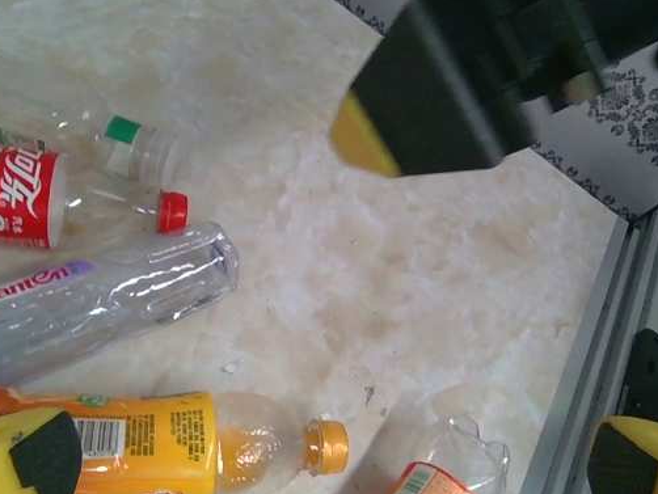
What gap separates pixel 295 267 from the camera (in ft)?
1.325

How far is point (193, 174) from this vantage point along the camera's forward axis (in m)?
0.418

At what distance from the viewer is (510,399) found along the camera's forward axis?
0.408 m

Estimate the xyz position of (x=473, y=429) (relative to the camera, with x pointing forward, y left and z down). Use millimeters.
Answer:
(378, -107, 134)

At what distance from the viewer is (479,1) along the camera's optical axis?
15.6cm

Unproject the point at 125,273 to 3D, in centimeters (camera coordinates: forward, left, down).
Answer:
(30.4, 12.0, 1.6)

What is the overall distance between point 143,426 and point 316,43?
454mm

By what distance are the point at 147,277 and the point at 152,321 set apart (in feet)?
0.088

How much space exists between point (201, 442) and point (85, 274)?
11.6cm

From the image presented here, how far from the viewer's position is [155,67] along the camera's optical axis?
468 mm

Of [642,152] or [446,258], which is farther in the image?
[642,152]

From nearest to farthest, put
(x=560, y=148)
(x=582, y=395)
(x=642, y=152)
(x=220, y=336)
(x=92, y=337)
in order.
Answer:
(x=92, y=337) → (x=220, y=336) → (x=582, y=395) → (x=642, y=152) → (x=560, y=148)

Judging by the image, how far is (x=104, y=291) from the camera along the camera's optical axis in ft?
0.953

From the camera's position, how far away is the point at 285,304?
384 mm

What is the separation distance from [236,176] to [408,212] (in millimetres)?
160

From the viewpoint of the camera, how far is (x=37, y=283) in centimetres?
27.9

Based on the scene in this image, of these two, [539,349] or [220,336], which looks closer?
[220,336]

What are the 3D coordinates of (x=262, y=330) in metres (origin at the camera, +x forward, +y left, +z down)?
(0.366, 0.047, 0.060)

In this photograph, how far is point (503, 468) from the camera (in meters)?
0.307

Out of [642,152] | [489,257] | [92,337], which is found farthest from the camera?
[642,152]

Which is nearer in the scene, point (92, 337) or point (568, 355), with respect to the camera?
point (92, 337)

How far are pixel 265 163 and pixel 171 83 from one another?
0.115 meters

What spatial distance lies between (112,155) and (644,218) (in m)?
0.620
